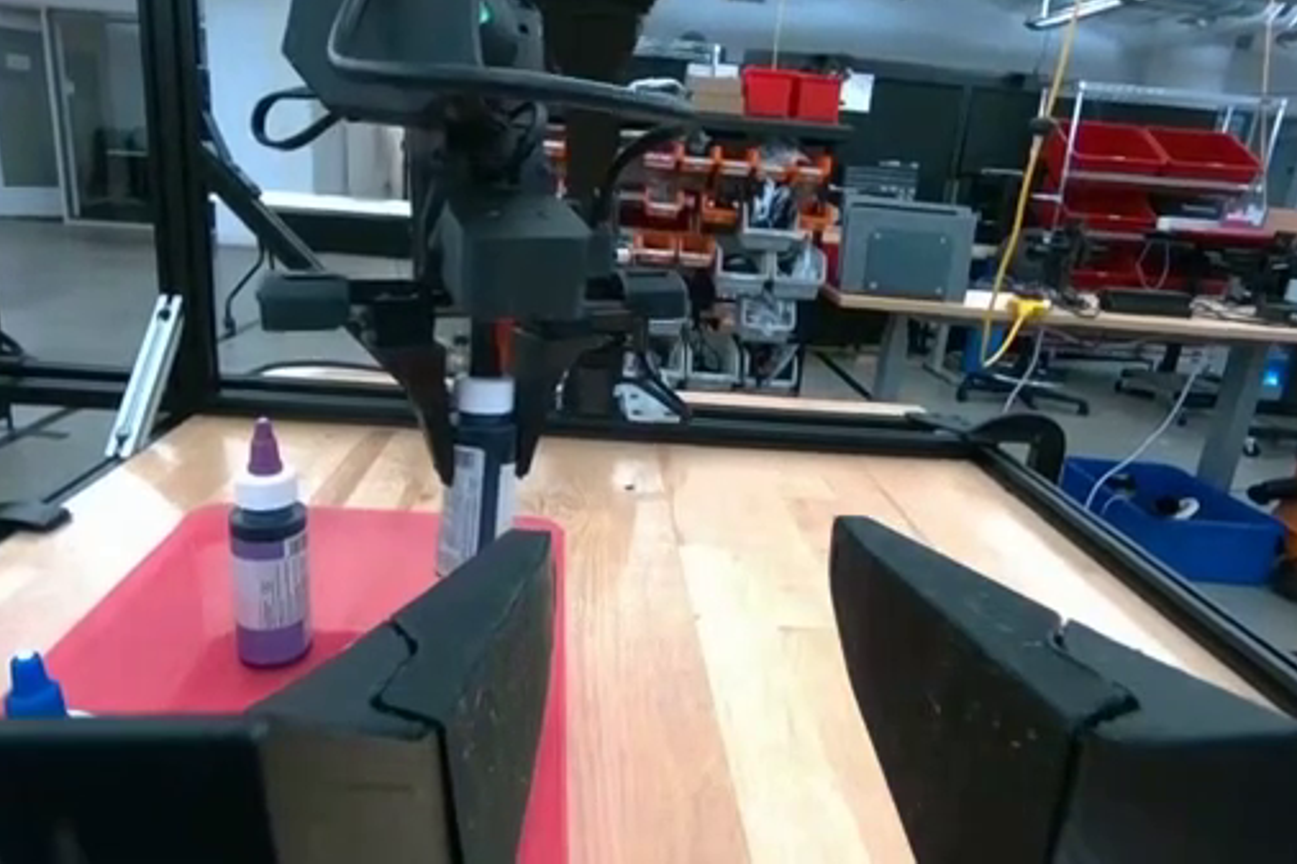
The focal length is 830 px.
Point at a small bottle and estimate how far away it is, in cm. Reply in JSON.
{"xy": [267, 516], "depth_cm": 38.0}
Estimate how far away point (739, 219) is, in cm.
215.8
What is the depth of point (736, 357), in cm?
220.7
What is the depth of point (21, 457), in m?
2.304
